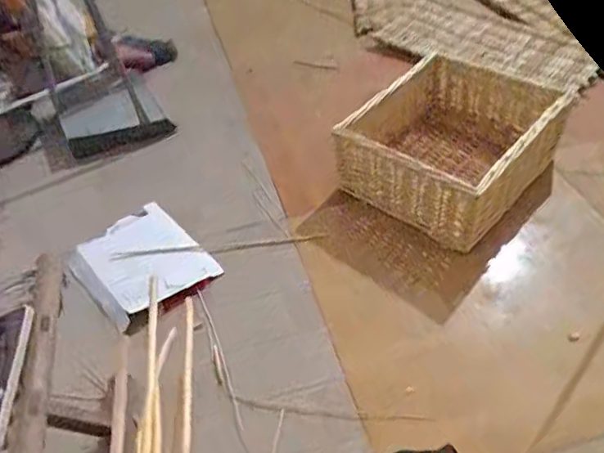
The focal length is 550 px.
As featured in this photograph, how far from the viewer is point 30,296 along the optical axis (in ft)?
2.134

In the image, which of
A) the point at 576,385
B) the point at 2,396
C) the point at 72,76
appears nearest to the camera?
the point at 2,396

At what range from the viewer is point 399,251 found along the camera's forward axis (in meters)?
1.143

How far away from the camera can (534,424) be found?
0.921 metres

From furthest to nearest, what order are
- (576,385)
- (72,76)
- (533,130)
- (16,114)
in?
(72,76)
(16,114)
(533,130)
(576,385)

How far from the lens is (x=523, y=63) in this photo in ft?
5.436

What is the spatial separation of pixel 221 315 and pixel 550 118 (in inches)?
31.38

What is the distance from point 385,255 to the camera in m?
1.144

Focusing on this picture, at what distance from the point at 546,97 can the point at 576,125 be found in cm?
22.5

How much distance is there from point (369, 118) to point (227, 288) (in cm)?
50.8

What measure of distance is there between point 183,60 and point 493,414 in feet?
5.553

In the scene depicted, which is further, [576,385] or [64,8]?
[64,8]

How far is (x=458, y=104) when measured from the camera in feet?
4.671

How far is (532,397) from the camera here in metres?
0.938

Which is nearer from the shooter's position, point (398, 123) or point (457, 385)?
point (457, 385)

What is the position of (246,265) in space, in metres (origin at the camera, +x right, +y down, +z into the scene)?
(-0.117, 0.082, 1.161)

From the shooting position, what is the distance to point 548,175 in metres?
1.286

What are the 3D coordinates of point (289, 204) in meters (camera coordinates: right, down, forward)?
(-0.033, -0.057, 1.453)

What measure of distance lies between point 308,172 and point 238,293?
1.418ft

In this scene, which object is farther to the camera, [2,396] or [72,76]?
[72,76]

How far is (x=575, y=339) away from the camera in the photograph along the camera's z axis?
0.936 m

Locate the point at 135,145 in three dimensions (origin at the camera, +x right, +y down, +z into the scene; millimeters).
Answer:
(-454, -222, 1501)

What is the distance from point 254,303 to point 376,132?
499mm
